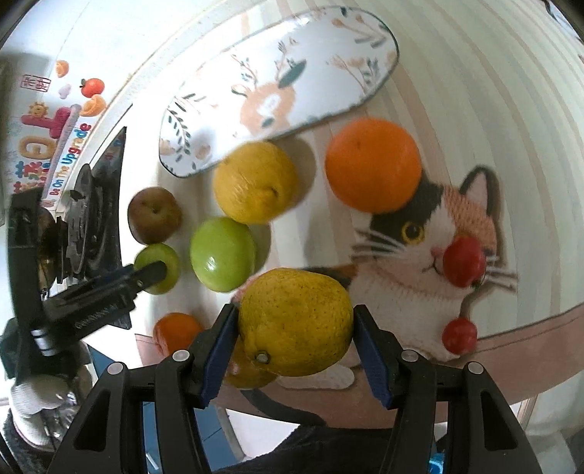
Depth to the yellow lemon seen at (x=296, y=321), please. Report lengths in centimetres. 9.0 centimetres
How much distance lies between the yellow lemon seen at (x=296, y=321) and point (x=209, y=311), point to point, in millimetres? 176 millimetres
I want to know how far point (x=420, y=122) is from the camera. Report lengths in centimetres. 15.0 centimetres
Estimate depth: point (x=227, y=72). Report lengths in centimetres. 22.8 centimetres
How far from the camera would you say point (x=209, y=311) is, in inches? 9.2 inches
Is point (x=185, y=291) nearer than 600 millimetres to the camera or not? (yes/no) Yes
